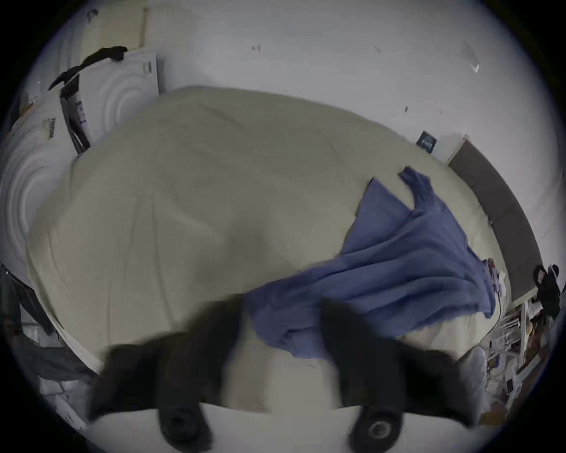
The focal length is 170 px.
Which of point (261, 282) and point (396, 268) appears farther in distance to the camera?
point (396, 268)

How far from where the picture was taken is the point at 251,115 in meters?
0.428

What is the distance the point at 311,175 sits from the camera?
29.7 centimetres

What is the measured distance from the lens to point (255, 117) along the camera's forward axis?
41.9cm

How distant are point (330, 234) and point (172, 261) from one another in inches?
8.34

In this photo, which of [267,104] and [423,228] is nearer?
[423,228]

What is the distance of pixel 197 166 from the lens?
261 millimetres

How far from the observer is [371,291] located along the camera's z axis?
18.9 centimetres

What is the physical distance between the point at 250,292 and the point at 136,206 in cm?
22.4

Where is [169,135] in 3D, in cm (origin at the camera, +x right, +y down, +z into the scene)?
(-28.2, -22.6, 30.9)

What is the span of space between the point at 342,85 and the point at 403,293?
1047 mm

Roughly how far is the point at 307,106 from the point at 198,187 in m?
0.651

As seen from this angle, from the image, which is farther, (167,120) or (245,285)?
(167,120)

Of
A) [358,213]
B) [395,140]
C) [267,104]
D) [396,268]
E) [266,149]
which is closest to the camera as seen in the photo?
[396,268]

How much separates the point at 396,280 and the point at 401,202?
0.651 ft

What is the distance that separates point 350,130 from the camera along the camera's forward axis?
52.1 centimetres

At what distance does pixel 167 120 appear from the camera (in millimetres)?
359

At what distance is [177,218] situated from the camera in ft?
0.660

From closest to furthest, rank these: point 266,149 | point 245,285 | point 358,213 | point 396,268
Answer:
point 245,285 < point 396,268 < point 358,213 < point 266,149

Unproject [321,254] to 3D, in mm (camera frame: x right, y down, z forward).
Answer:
(50, 36, 212)

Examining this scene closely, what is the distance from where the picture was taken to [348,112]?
74.1 cm

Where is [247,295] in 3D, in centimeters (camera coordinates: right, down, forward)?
(-3.9, 7.3, 16.9)

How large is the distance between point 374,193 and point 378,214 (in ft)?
0.172
